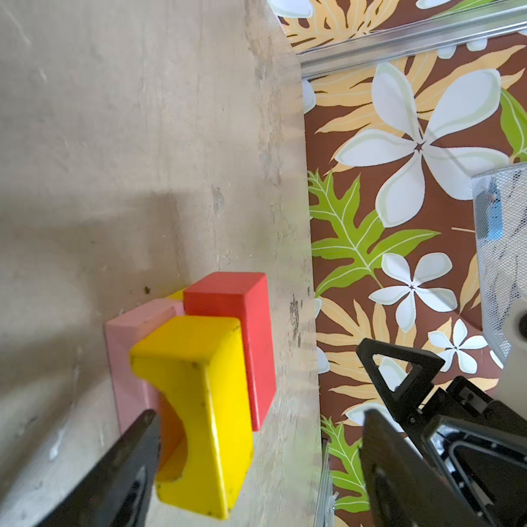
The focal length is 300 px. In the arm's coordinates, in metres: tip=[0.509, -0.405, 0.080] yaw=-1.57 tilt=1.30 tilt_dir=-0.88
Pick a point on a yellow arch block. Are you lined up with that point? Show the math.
Yellow arch block: pixel (202, 411)
Going straight down, the gripper lands at: (223, 427)
Gap right in the picture: about -0.009 m
Gap up in the picture: about 0.007 m
Picture right, in the arm's axes = (cos(yaw), sin(yaw)) = (cos(-1.57), sin(-1.57)) = (0.001, -1.000)
Picture up, in the arm's axes = (-sin(yaw), cos(yaw)) = (1.000, 0.001)
Move = gap right * picture right + gap up * picture up = -0.009 * (0.001, -1.000) + 0.007 * (1.000, 0.001) = (0.007, 0.009) m
New position = tip + move = (0.509, -0.405) + (0.007, 0.009) = (0.516, -0.396) m
Distance to move = sqrt(0.007^2 + 0.009^2) = 0.011 m
Lined up (within 0.02 m)? 0.011 < 0.02, so yes
